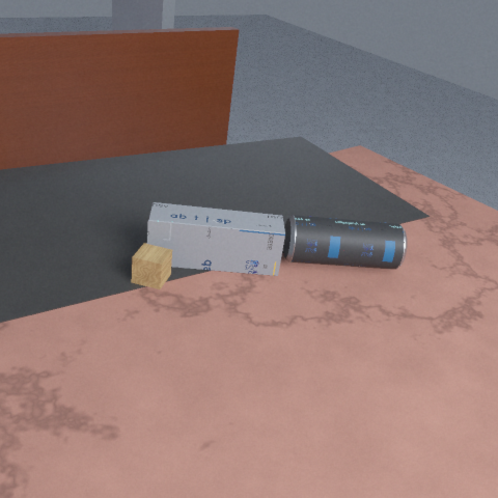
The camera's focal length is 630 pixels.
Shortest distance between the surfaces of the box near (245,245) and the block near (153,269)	0.006 m
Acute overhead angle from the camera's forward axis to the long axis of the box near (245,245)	84 degrees
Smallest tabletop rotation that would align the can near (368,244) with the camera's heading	82 degrees
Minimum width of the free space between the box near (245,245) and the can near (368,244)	0.009 m
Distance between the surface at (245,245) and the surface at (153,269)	0.099 m
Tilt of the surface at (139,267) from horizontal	90 degrees
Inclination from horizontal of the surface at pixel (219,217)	0 degrees
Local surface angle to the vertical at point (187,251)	0 degrees
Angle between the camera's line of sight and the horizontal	30 degrees
